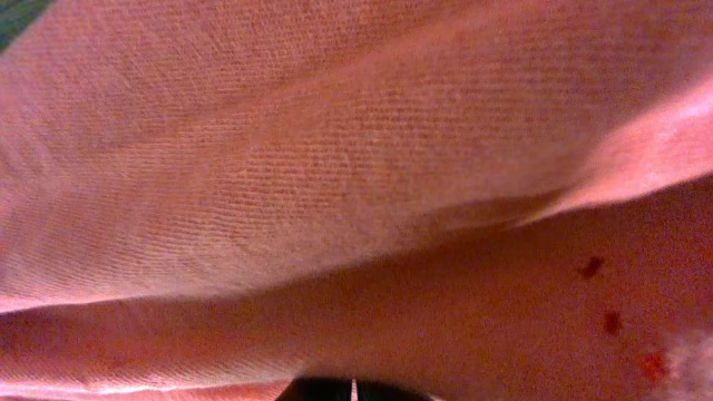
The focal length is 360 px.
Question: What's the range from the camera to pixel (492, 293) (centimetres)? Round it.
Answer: approximately 7 centimetres

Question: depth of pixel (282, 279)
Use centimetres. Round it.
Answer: approximately 8 centimetres

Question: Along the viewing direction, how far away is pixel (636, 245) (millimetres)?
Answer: approximately 67 millimetres

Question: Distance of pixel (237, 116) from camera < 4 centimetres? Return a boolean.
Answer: false

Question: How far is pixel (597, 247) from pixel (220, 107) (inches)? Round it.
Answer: approximately 3 inches

